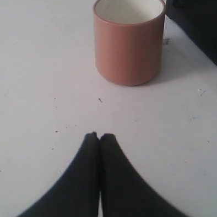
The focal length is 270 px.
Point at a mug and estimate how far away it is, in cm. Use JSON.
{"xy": [129, 37], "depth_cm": 28.2}
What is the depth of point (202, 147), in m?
0.260
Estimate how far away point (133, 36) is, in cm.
28.2
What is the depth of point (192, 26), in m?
0.390
